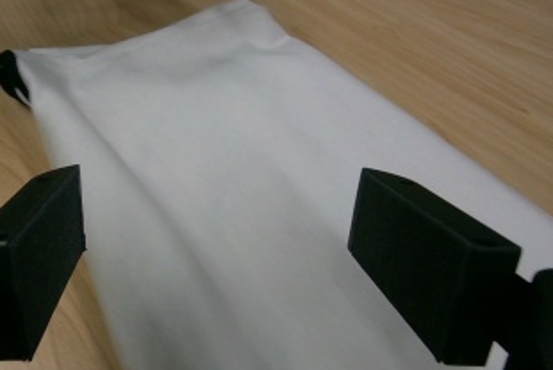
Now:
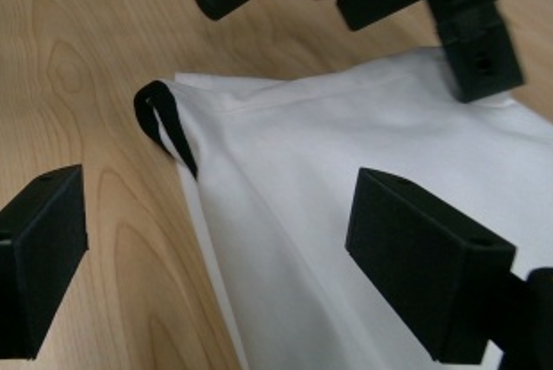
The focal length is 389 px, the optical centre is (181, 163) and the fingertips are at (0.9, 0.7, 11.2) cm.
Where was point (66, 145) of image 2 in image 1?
out of view
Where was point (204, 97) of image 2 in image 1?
[52, 60]
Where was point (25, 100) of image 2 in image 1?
out of view
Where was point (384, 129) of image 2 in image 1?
[200, 72]
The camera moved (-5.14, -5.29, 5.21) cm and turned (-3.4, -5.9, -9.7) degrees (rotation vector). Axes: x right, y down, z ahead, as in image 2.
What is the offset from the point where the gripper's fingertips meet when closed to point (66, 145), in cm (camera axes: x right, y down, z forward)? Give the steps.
Match in image 1: out of view, so can't triangulate
Depth by eye ≈ 18.2 cm
Right of the camera = (x − centre x) × depth / focal length = (66 − 181) × 18.2 / 389 = -5.4 cm
Down from the camera = (y − centre y) × depth / focal length = (145 − 163) × 18.2 / 389 = -0.8 cm
From the fingertips = (right, down, depth) − fingertips = (-5.4, -0.8, 18.2) − (0.9, 0.7, 11.2) = (-6.3, -1.5, 7.0) cm
Between the fingers? no
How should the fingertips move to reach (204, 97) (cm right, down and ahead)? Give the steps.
Match in image 1: (52, 60)
Lens distortion: small
With the camera's turn undone = (52, 60) rotated by (3.4, 5.9, 9.7) degrees = (114, 21)
Disparity in x = 114 − 204 = -90 px
Pixels from centre = 114 − 181 = -67 px
Depth = (focal length × move right − pixels from centre × move ahead) / disparity = (389 × (-5.14) − (-67) × 5.21) / (-90) = (-1999.46 − (-349.07)) / (-90) = -1650.39 / (-90) = 18.3 cm
Right of the camera = (x − centre x) × depth / focal length = (204 − 181) × 18.3 / 389 = 1.1 cm
Down from the camera = (y − centre y) × depth / focal length = (97 − 163) × 18.3 / 389 = -3.1 cm
From the fingertips = (right, down, depth) − fingertips = (1.1, -3.1, 18.3) − (0.9, 0.7, 11.2) = (0.2, -3.8, 7.1) cm
Between the fingers? no
